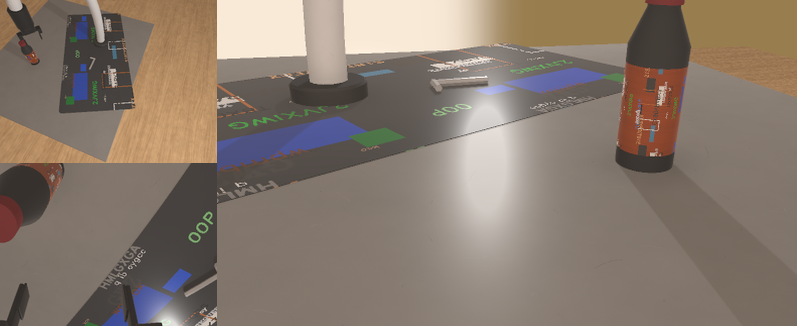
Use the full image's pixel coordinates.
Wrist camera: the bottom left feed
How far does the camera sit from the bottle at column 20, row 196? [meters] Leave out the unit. 0.145
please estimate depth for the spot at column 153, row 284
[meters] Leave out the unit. 0.363
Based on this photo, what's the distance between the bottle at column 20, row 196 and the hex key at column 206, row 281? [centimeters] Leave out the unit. 33.2
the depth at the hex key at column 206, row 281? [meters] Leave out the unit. 0.360
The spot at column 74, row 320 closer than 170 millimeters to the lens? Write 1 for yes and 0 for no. 0
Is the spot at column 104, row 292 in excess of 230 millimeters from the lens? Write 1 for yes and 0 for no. 1
